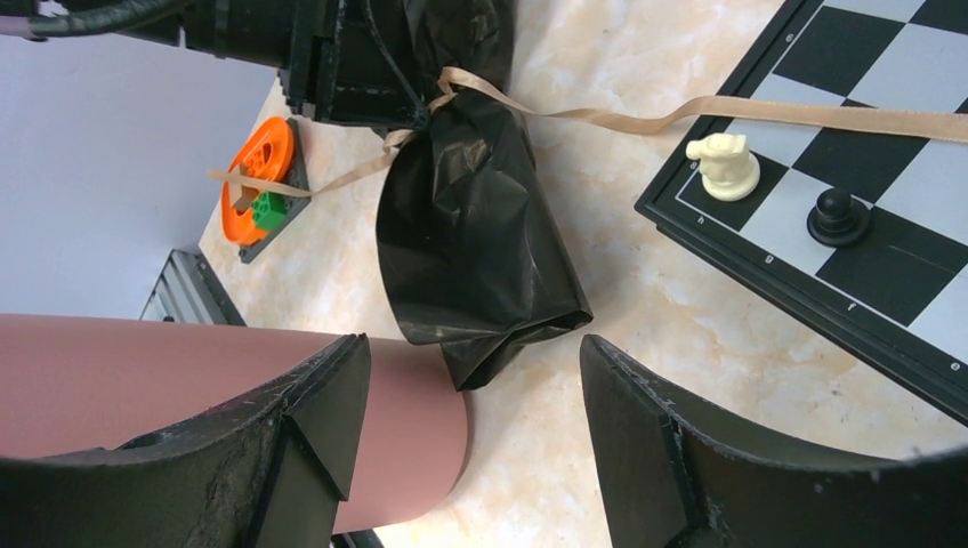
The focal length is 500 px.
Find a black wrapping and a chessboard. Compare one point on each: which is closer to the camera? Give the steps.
Black wrapping: pixel (485, 293), depth ≈ 27.2 cm
Chessboard: pixel (872, 282), depth ≈ 19.1 cm
Compare the depths: 19.1 < 27.2
Answer: chessboard
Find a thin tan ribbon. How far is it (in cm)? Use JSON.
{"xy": [938, 126], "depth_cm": 18.8}
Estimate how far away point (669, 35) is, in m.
0.311
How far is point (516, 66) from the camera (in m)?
0.384
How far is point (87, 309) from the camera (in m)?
0.690
